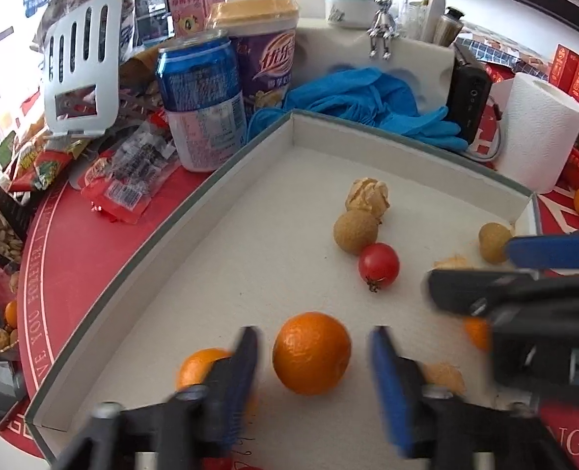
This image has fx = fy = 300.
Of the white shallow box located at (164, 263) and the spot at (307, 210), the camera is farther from the spot at (307, 210).
